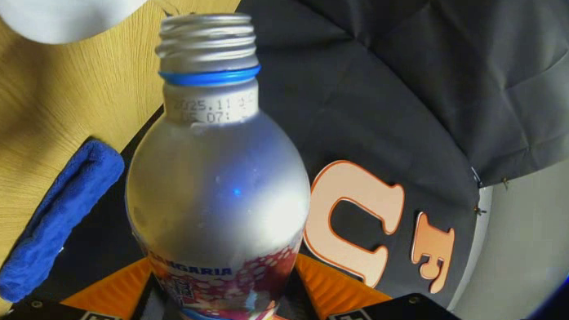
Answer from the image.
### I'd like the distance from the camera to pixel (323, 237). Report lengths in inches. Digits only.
20.0

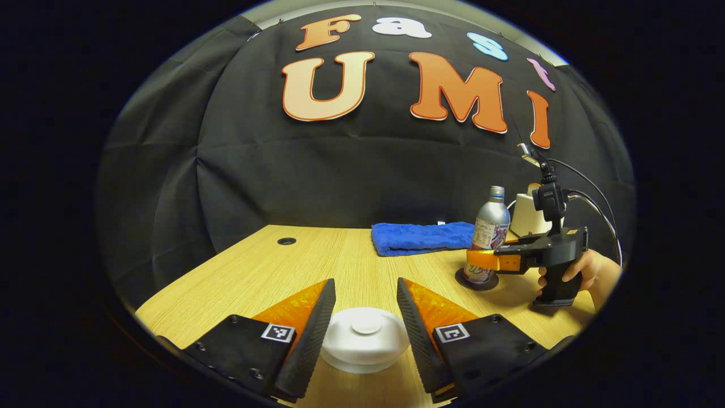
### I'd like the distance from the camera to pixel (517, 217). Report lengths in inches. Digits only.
18.4

